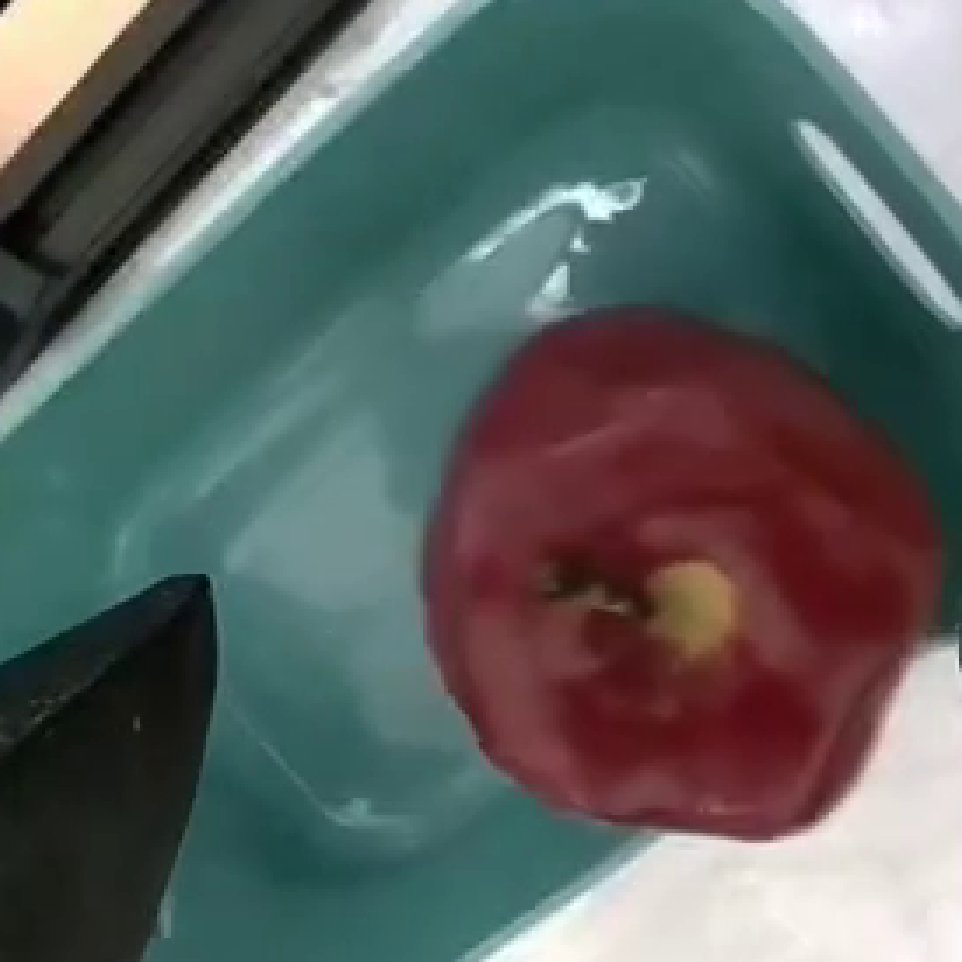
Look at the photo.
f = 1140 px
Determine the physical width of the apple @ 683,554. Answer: about 2.0 inches
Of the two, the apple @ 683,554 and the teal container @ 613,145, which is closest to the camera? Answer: the apple
